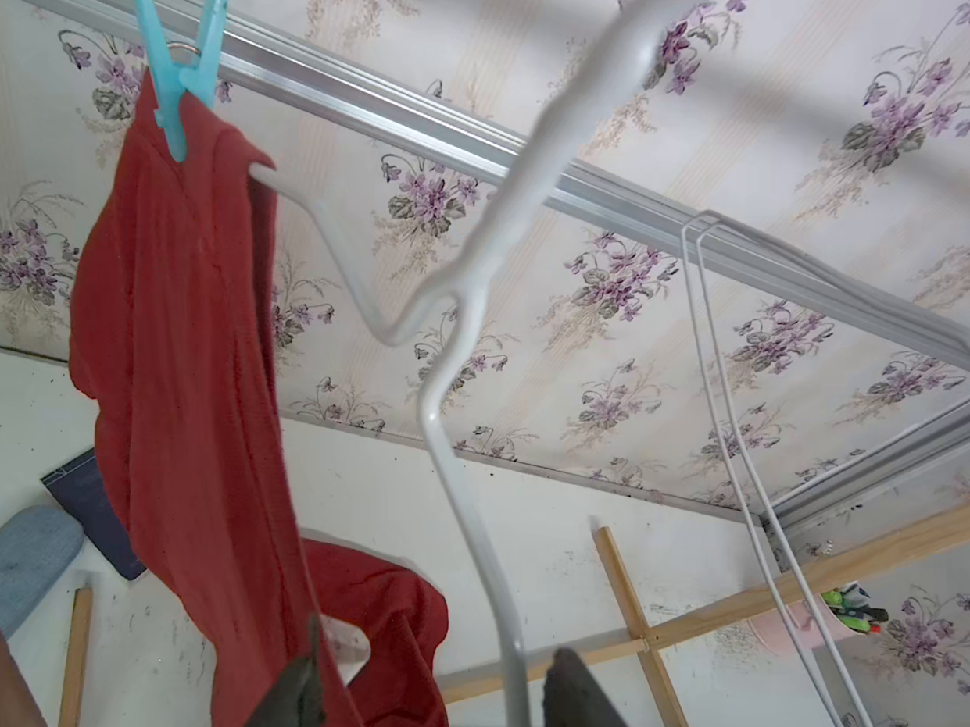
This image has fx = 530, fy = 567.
TCP correction for the light blue clothespin at (x=177, y=80): left 0.083 m / up 0.093 m
